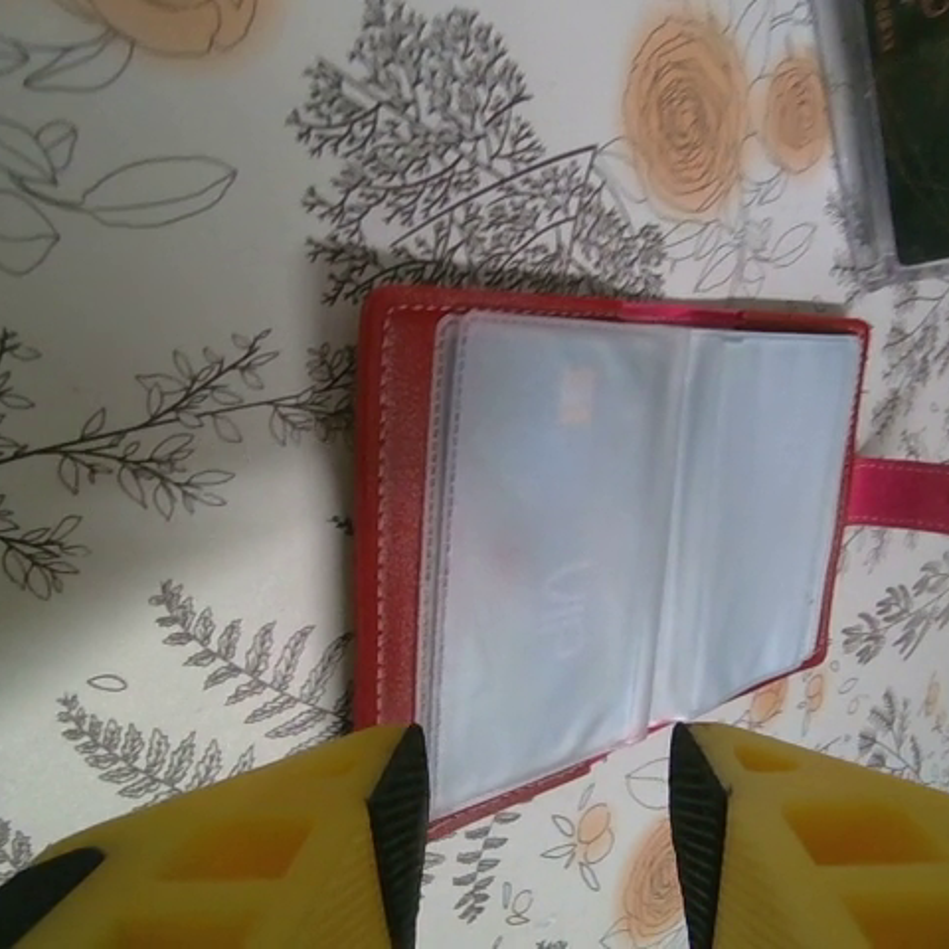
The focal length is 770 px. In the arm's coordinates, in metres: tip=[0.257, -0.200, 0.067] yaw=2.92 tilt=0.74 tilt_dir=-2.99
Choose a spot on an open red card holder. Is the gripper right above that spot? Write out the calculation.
Open red card holder: at (607, 534)
Where the gripper would land: (368, 642)
Offset right in the image ≈ 0.054 m
Offset up in the image ≈ 0.009 m
Image right, in the arm's axes = (cos(yaw), sin(yaw)) = (cos(2.92), sin(2.92)) = (-0.976, 0.220)
Image up, in the arm's axes = (-sin(yaw), cos(yaw)) = (-0.220, -0.976)
Move = offset right × image right + offset up × image up = 0.054 × (-0.976, 0.220) + 0.009 × (-0.220, -0.976) = (-0.055, 0.003) m
Target = tip + move = (0.257, -0.200) + (-0.055, 0.003) = (0.202, -0.197) m
Distance to move = √((-0.055)² + 0.003²) = 0.055 m
Lined up (within 0.02 m)? 0.055 ≥ 0.02, so no
